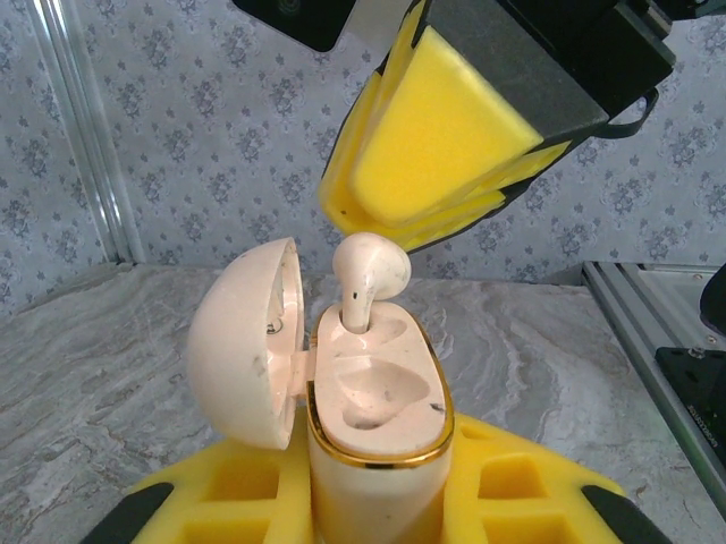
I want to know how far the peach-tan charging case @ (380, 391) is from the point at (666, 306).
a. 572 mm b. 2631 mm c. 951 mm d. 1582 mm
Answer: a
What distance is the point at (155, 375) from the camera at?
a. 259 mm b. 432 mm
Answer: b
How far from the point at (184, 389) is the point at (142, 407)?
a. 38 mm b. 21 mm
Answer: a
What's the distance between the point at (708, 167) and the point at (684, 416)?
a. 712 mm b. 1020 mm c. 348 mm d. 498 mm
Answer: c
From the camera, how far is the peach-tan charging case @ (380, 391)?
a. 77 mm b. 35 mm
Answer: a
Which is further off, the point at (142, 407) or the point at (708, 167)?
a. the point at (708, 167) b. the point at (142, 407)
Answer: a
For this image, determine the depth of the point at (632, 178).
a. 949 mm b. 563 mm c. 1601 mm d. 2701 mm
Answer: b
